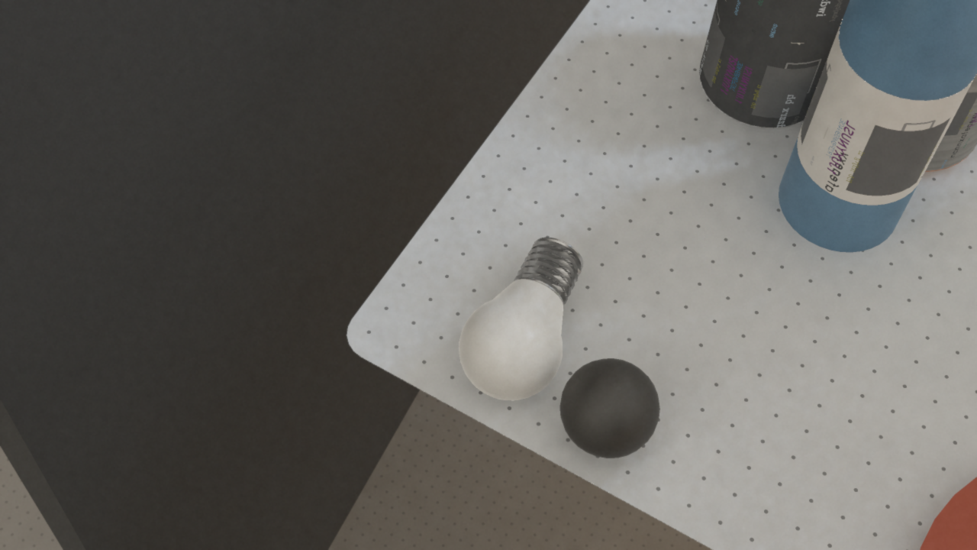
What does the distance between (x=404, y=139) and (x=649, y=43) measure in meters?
0.251

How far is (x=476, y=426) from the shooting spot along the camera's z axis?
1.277 metres

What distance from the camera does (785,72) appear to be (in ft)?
2.164

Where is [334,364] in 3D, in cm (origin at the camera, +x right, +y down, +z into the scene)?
(-11.2, 6.5, 99.4)

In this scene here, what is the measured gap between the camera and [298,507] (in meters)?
1.057

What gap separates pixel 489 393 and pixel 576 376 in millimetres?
39

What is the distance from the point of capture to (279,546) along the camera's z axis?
1.052 metres

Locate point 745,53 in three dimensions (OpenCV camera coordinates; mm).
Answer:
(124, -107, 659)

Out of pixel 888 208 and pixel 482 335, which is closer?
pixel 482 335

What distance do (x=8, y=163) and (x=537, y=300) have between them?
22.5cm

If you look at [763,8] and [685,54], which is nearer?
[763,8]

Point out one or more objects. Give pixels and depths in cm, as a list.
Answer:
- bulb (522, 325): 58.1 cm

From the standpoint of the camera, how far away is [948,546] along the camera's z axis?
0.571 m

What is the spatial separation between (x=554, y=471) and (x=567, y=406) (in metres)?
0.690

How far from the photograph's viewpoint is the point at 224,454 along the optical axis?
0.846 meters

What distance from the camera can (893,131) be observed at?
22.98 inches

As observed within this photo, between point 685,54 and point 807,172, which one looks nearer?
point 807,172

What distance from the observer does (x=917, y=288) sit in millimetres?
654
